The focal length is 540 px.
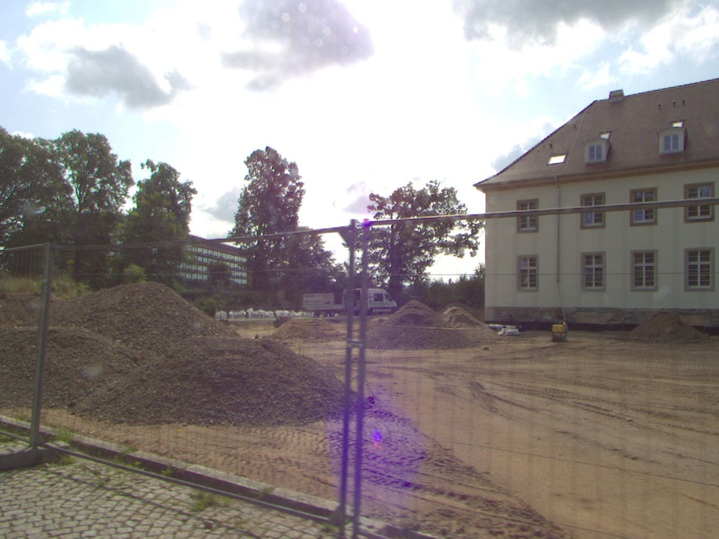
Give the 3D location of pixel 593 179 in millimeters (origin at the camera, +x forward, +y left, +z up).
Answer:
(35341, -15170, 5592)

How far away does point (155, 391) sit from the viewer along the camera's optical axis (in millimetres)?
8711

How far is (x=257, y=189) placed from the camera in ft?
245

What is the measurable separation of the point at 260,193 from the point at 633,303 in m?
52.3

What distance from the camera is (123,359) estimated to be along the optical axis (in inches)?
421

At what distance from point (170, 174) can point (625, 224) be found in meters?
64.9

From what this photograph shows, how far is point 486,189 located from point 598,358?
22.0m

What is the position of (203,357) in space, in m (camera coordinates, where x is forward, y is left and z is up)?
(9.27, 2.66, -1.45)

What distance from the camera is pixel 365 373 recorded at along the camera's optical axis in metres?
14.8

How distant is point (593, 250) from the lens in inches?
1386

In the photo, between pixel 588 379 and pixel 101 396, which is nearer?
pixel 101 396

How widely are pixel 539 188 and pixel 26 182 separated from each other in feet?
238

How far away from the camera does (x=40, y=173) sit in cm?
7981

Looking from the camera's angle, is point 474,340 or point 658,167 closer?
point 474,340

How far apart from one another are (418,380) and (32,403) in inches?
317

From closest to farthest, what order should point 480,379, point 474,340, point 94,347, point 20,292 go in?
point 94,347, point 480,379, point 474,340, point 20,292

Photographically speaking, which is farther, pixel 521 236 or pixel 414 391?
pixel 521 236

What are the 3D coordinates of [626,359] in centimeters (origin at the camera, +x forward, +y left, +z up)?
(1830, -910, -297)

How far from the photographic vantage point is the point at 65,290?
44368 millimetres

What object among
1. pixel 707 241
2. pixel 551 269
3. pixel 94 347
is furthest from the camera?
pixel 551 269

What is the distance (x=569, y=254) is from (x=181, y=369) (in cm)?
3190

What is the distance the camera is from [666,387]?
1248cm

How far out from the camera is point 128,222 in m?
74.9
